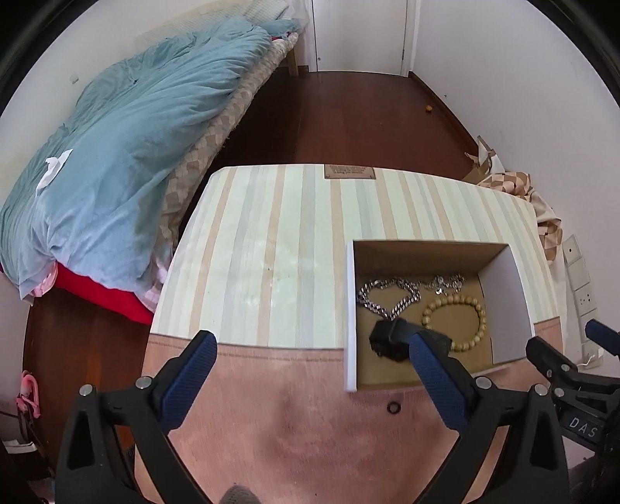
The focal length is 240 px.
> Checking: how far is pixel <198, 147> from my camera right now? Round it. Answer in a sentence.
From the lens, pixel <198, 147> is about 0.40 meters away.
> Where along the depth axis is pixel <433, 335>, counting from the camera? Round it. Answer in a sentence.
Pixel <433, 335> has a depth from the camera of 0.17 meters.
> What's the additional depth of pixel <357, 205> compared with pixel <395, 388>? Round it. Answer in a sentence.
The extra depth of pixel <357, 205> over pixel <395, 388> is 0.11 meters.
> Of pixel <154, 284> and pixel <345, 144>, which one is farther from the camera? Answer in a sentence.
Ranking pixel <345, 144> and pixel <154, 284> by depth, the farther comes out as pixel <345, 144>.
> What is the true 3D distance from pixel <114, 282> to pixel <433, 335>? Round it. Answer in a sentence.
The distance from pixel <114, 282> to pixel <433, 335> is 0.38 meters.
> please estimate depth for pixel <114, 282>
Round it. Answer in a sentence.
The image puts pixel <114, 282> at a depth of 0.25 meters.
